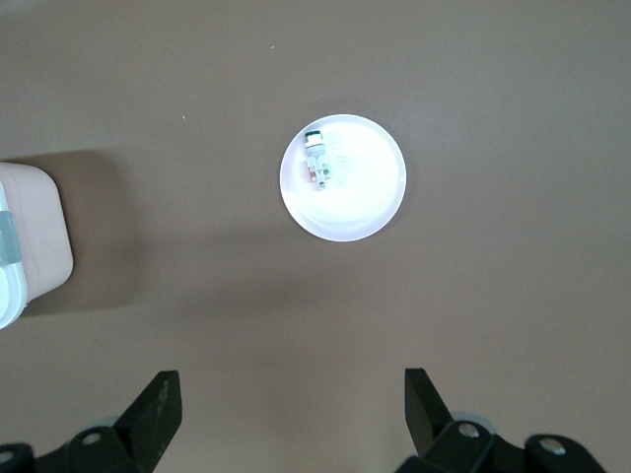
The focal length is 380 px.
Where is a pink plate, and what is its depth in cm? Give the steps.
Location: (367, 203)
Opposite edges: (343, 114), (343, 241)
Span in pixels = 241 - 114 = 127 px
True span ≈ 18.8 cm
Distance = focal length × true span / span in pixels = 380 × 18.8 / 127 = 56.3 cm
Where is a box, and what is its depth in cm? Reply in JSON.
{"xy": [30, 246], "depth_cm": 51.3}
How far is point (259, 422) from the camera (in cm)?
65.2
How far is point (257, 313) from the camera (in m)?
0.62
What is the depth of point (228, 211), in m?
0.60
